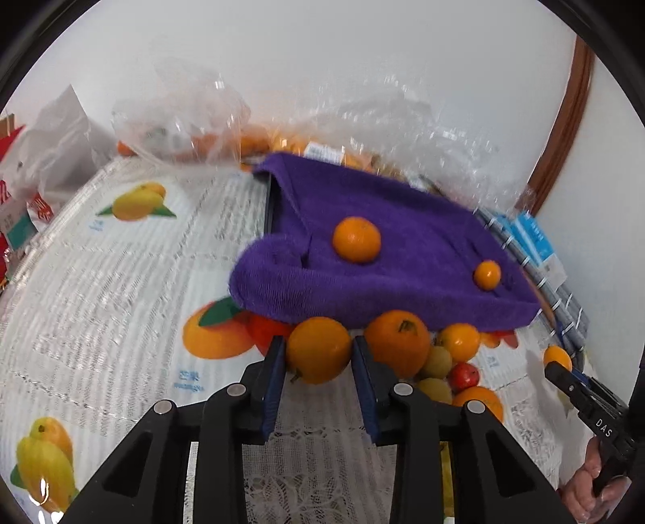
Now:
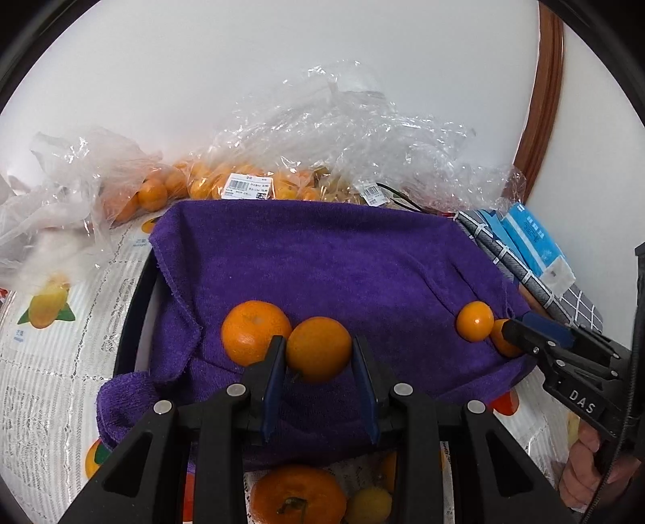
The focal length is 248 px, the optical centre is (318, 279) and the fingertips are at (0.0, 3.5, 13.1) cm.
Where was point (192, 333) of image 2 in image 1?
[306, 233]
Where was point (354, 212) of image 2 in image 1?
[404, 191]
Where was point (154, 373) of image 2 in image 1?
[293, 244]
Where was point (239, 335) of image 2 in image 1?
[350, 234]
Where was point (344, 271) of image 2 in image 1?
[399, 226]
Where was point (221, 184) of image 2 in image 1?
[301, 148]
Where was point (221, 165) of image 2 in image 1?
[301, 134]
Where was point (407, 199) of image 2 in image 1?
[441, 191]
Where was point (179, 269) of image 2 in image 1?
[292, 192]
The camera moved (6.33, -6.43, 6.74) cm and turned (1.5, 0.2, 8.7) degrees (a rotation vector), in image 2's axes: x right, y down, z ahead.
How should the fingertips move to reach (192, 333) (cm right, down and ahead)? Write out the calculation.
Same point in image 1: (306, 233)
Lens distortion: too large to triangulate
Estimated depth ≈ 14.1 cm
Right of the camera ≈ -8.0 cm
Down from the camera ≈ 3.4 cm
Offset = (right, down, depth) - fingertips = (-8.0, 3.4, 14.1) - (0.0, 3.5, 13.1) = (-8.0, -0.1, 1.0) cm
If I closed now, would that point be between the fingertips? no
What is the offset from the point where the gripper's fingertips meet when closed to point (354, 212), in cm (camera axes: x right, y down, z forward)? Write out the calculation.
Same point in image 1: (404, 191)
Lens distortion: too large to triangulate
Estimated depth ≈ 25.3 cm
Right of the camera ≈ 3.8 cm
Down from the camera ≈ -7.1 cm
Offset = (right, down, depth) - fingertips = (3.8, -7.1, 25.3) - (0.0, 3.5, 13.1) = (3.8, -10.6, 12.2) cm
If I closed now, would that point be between the fingertips? no
